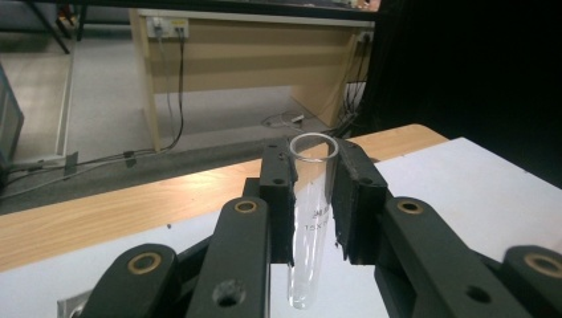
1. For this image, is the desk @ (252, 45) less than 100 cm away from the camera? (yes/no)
No.
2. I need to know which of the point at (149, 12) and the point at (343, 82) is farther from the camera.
The point at (343, 82).
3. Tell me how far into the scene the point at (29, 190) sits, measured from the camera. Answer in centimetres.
122 cm.
